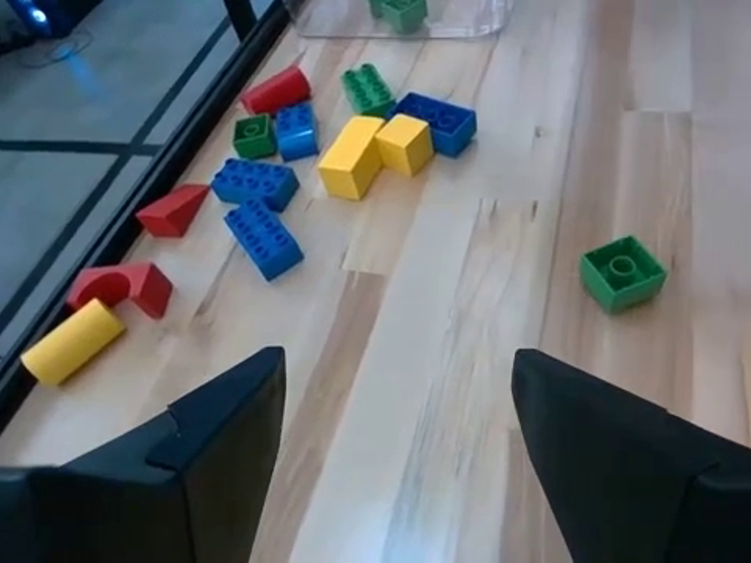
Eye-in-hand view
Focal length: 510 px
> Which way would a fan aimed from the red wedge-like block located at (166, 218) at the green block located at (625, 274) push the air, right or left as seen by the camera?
right
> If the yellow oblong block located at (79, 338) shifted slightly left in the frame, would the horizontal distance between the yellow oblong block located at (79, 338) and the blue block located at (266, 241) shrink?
no
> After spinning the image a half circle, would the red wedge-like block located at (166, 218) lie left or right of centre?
right
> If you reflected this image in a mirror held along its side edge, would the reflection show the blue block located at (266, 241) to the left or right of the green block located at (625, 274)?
right
